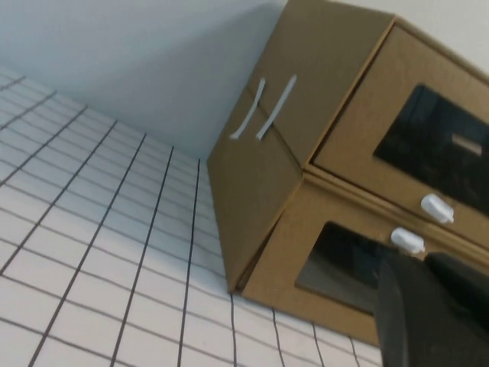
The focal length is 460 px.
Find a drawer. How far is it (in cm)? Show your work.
Location: (408, 139)
Edge pixels: (400, 205), (466, 69)
Size in pixels = √((466 − 400)² + (205 − 69)²) = 151 px
Actual size ≈ 13.5 cm
Depth = focal length × actual size / size in pixels = 460 × 13.5 / 151 = 41.1 cm
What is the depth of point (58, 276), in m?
0.375
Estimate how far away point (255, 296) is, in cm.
46.6
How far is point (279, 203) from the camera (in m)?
0.441
